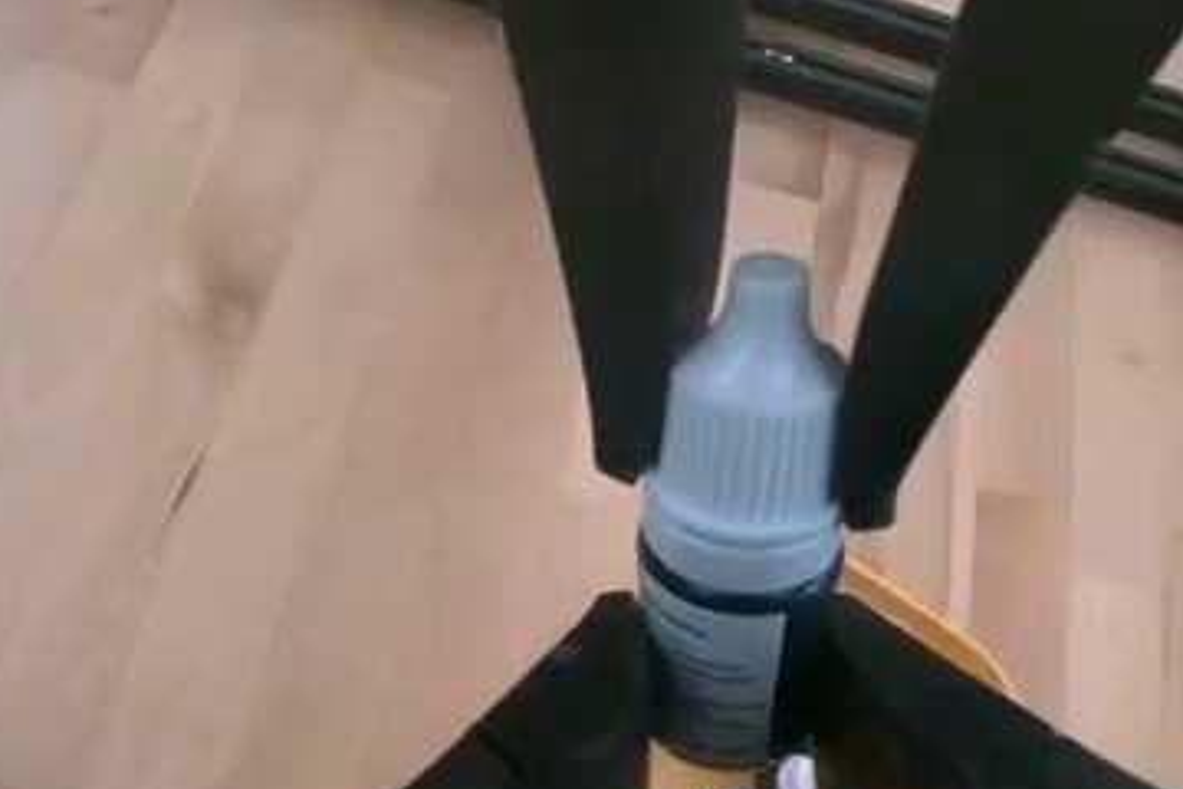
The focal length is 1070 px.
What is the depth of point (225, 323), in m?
0.452
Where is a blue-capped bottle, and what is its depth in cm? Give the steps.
Pixel: (744, 521)
Edges: (645, 511), (836, 511)
Apparent span = 836 - 645 = 191 px
Real span ≈ 1.6 cm
Distance = focal length × real span / apparent span = 1070 × 1.6 / 191 = 9.0 cm
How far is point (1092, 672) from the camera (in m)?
0.468
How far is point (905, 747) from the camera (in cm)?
7.5
